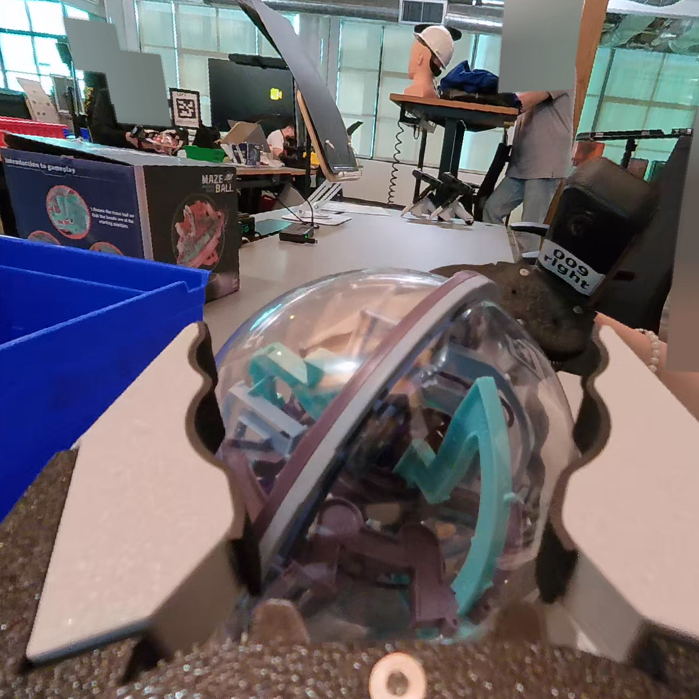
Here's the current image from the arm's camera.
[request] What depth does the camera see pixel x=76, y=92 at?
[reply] 424.1 centimetres
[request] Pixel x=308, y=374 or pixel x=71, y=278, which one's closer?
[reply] pixel x=308, y=374
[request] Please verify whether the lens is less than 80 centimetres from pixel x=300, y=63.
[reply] nope
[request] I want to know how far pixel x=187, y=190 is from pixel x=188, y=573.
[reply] 55.5 centimetres
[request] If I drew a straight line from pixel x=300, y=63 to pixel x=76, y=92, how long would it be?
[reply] 381.5 centimetres
